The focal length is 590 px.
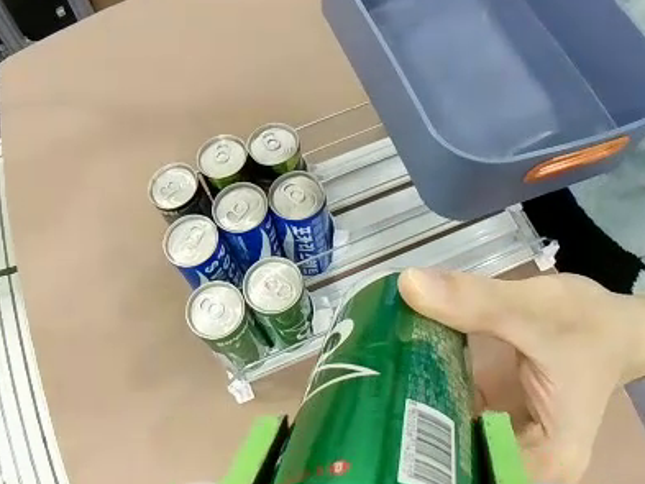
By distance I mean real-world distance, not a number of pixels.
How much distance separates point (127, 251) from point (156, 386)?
6.73 inches

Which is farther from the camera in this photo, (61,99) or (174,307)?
(61,99)

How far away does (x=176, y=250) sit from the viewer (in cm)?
52.3

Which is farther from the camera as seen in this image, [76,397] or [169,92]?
[169,92]

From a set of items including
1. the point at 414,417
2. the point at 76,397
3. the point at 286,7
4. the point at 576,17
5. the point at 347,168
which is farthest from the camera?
the point at 286,7

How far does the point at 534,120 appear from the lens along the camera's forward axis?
43.9 centimetres

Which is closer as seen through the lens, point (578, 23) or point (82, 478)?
point (578, 23)

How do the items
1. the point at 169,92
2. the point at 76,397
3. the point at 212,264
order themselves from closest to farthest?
the point at 212,264, the point at 76,397, the point at 169,92

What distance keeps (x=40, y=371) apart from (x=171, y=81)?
427 millimetres

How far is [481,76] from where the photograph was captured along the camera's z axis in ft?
1.500

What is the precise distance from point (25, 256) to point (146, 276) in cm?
18.3

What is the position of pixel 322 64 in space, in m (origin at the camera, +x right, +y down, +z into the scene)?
(-0.002, -0.242, 0.783)

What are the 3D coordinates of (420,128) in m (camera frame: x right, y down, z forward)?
(0.058, -0.068, 0.347)

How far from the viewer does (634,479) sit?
0.516m

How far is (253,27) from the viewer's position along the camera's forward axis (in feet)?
2.720

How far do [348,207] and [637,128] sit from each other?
381 mm

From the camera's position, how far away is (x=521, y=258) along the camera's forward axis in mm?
633

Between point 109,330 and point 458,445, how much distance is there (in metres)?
0.601

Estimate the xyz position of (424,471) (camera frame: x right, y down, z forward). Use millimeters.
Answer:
(18, 42, 101)

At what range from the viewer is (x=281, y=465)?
0.379 ft

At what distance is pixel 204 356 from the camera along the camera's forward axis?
0.623 metres

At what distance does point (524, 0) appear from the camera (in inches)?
19.08

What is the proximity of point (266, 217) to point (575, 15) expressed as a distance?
12.65 inches
